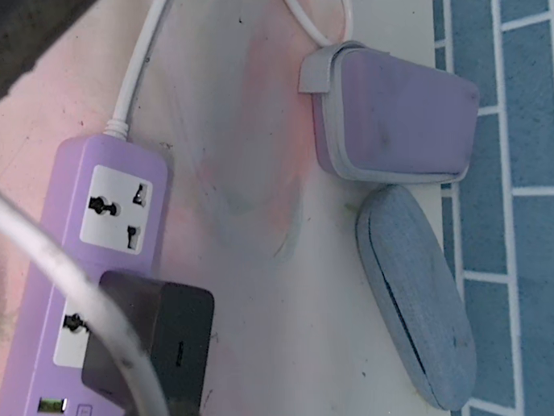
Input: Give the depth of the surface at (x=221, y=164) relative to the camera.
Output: around 346 millimetres
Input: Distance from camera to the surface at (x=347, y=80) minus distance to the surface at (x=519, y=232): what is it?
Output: around -120 millimetres
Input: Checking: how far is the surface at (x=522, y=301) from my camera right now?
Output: around 485 millimetres
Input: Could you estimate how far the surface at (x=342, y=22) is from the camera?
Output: around 439 millimetres
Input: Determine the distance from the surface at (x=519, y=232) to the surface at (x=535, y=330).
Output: around 67 millimetres
